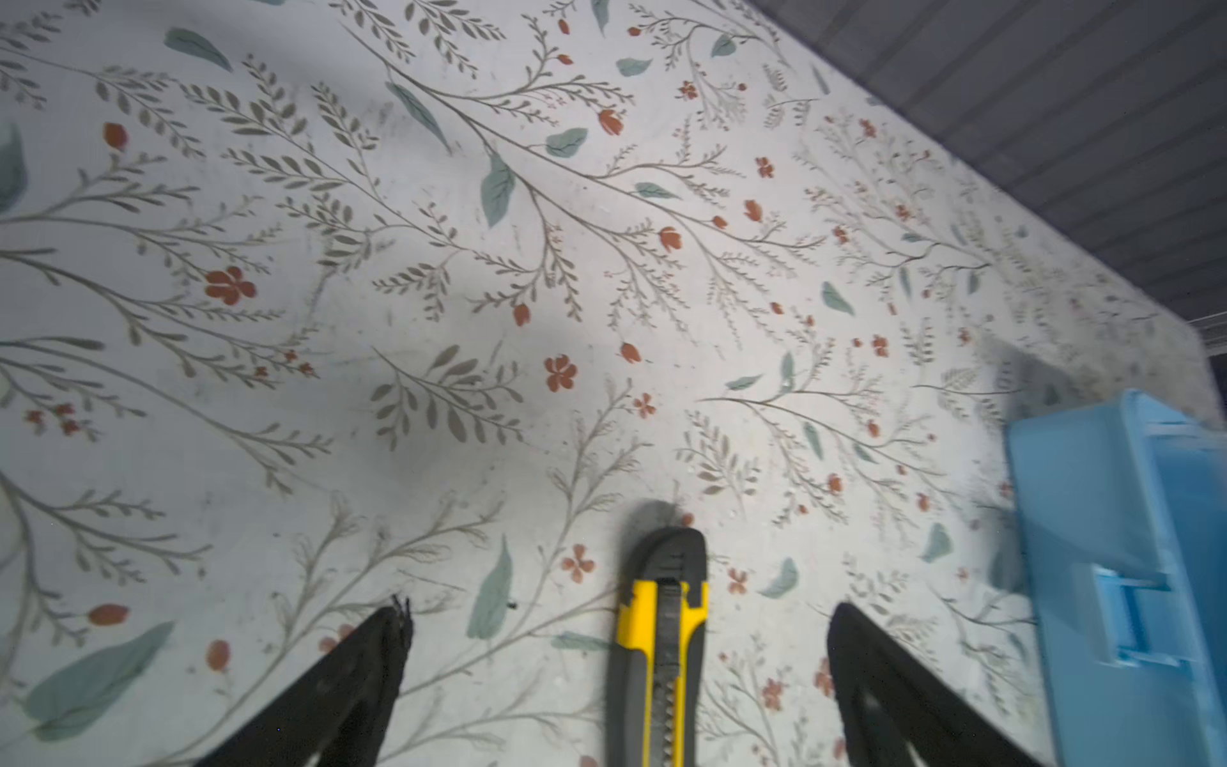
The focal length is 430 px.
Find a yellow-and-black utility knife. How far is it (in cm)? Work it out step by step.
Pixel: (661, 652)
Endpoints: (614, 644), (703, 651)
Size in pixels = sqrt((703 - 614)^2 + (651 - 644)^2) = 89 px
Real size ≈ 3.8 cm
Depth = focal length * real size / size in pixels = 430 * 3.8 / 89 = 18.4 cm
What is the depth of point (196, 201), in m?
0.16
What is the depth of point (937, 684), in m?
0.07
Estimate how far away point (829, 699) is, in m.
0.22
